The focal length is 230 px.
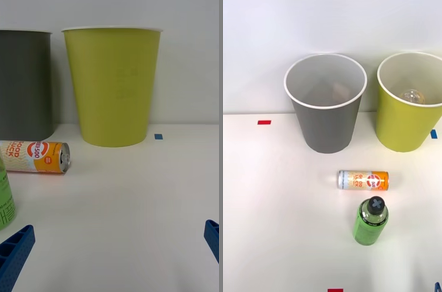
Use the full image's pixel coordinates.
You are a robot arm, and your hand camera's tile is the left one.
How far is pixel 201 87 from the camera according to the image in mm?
614

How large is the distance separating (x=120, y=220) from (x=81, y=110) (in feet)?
0.94

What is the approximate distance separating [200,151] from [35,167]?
328mm

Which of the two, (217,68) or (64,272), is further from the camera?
(217,68)

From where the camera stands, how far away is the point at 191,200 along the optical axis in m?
0.33

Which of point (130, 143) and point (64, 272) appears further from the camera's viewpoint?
point (130, 143)

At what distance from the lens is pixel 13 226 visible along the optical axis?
286 mm

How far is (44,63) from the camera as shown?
20.21 inches

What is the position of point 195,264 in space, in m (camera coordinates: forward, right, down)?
(0.225, 0.088, 0.122)

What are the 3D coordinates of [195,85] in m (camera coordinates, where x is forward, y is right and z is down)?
(0.612, 0.227, -0.161)

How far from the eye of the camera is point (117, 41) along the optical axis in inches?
16.27

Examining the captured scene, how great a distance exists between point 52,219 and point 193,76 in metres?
0.51

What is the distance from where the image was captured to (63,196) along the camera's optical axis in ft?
1.13

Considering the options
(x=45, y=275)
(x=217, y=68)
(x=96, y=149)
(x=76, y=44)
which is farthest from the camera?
(x=217, y=68)

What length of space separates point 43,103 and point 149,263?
1.396ft

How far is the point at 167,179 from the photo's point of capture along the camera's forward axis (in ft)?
1.25

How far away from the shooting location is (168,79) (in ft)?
2.01
